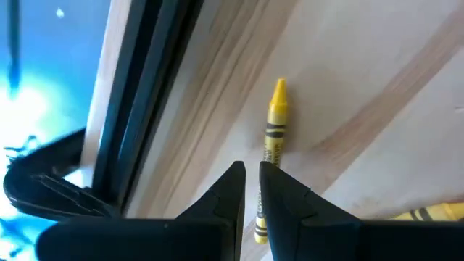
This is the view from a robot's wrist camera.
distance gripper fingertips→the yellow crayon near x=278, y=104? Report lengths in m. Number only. 0.033
